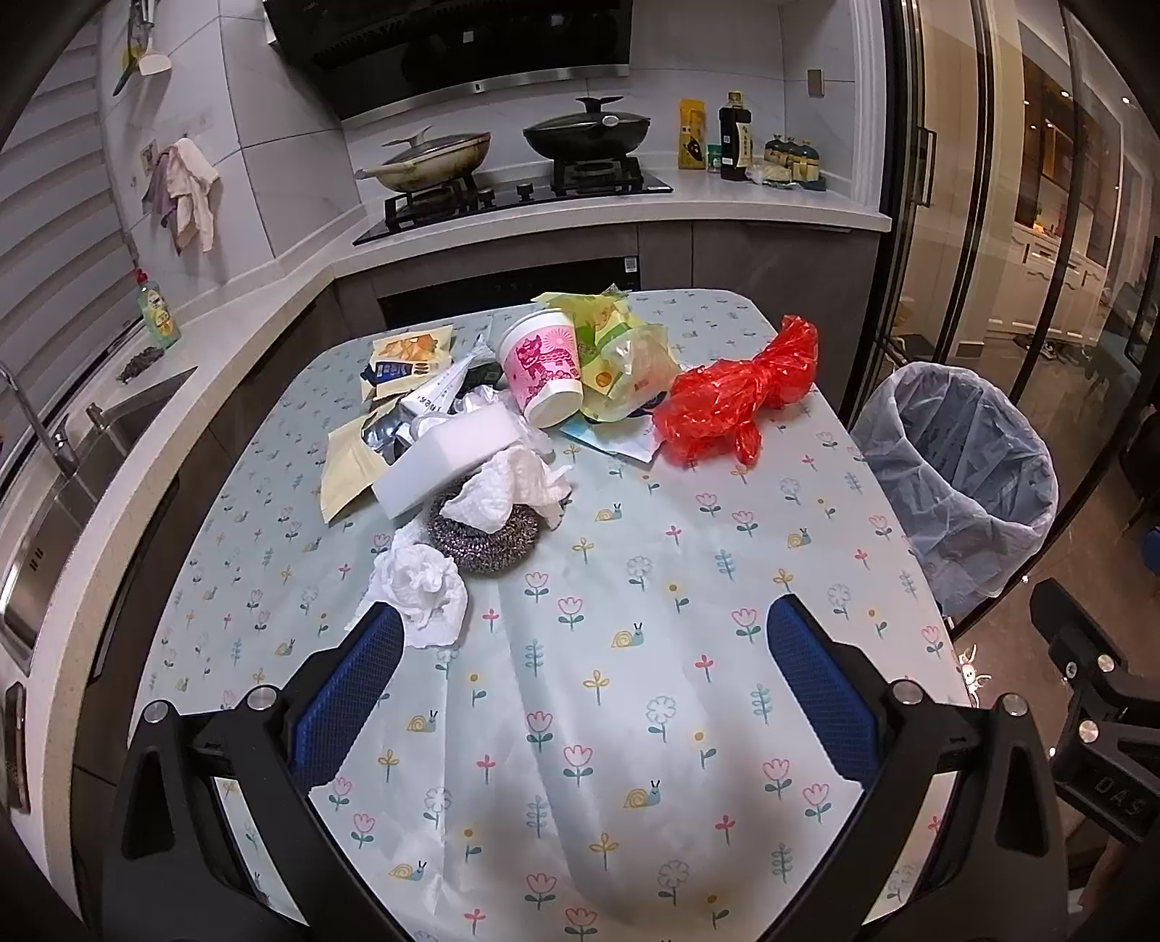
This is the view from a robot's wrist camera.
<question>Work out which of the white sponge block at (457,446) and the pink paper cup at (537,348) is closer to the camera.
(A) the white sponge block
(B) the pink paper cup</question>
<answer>A</answer>
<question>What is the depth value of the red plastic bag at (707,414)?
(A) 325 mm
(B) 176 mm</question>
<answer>A</answer>
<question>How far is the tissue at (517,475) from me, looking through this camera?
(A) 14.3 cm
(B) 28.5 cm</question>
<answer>B</answer>
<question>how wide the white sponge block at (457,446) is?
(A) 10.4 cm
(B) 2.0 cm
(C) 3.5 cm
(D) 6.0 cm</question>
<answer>C</answer>
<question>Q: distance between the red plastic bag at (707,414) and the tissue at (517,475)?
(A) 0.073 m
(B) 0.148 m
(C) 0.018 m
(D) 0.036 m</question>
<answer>B</answer>
